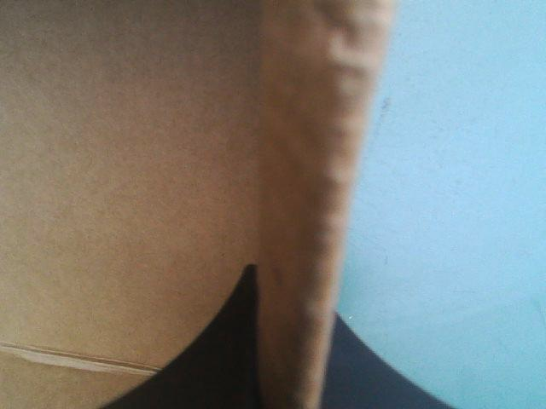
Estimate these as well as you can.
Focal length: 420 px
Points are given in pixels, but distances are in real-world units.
measured distance the spot at pixel (390, 205) to the spot at pixel (461, 227): 2.2 inches.
the spot at pixel (543, 231) observed depth: 12.5 inches.
the spot at pixel (531, 217) depth (from camera): 12.6 inches.
distance camera to the spot at pixel (522, 200): 12.6 inches.
the spot at pixel (543, 224) ↔ the spot at pixel (522, 200) distance: 0.9 inches.
